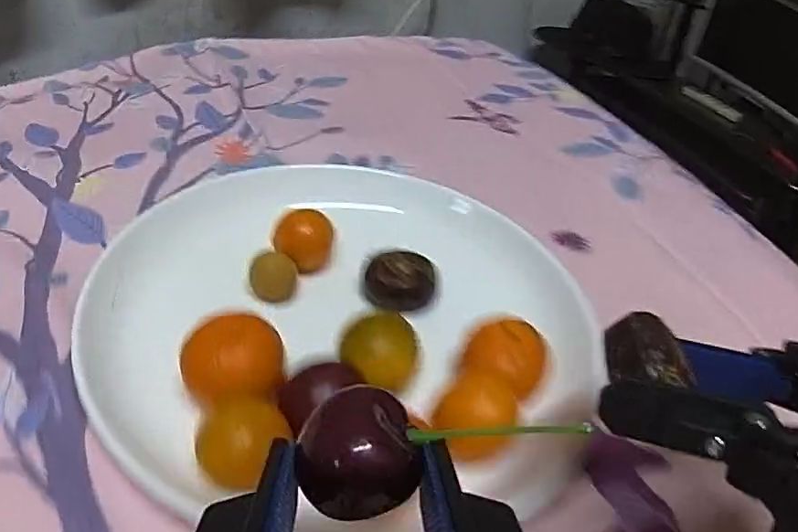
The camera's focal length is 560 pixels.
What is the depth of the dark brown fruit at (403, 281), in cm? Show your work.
True span ≈ 4.1 cm
Opposite edges: (361, 276), (437, 286)
Span in pixels = sqrt((437 - 361)^2 + (286 - 276)^2) = 77 px
Depth = focal length * true span / span in pixels = 560 * 4.1 / 77 = 29.8 cm
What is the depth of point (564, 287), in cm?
29.3
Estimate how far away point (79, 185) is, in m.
0.350
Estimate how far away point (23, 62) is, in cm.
77.6
